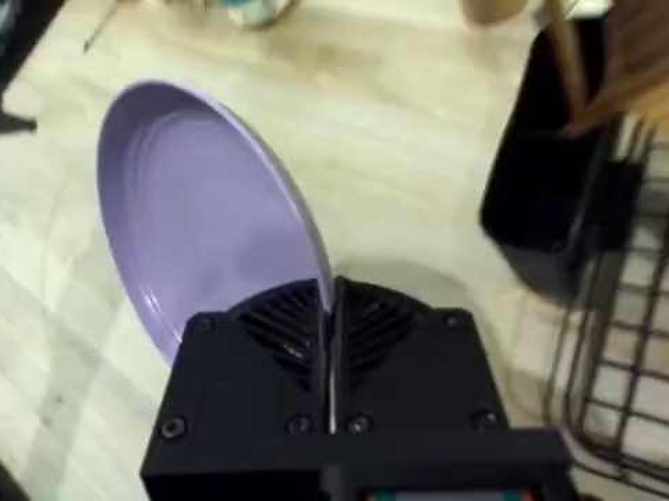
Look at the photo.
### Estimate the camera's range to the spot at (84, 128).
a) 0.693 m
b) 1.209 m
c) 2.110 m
a) 0.693 m

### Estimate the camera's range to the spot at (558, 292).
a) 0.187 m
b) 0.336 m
b) 0.336 m

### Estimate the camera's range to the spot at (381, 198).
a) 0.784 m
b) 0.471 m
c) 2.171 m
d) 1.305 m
b) 0.471 m

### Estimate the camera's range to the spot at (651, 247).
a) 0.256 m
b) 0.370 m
b) 0.370 m

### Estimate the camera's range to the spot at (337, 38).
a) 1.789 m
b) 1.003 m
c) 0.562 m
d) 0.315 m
c) 0.562 m

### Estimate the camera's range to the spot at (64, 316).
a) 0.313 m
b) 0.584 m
b) 0.584 m

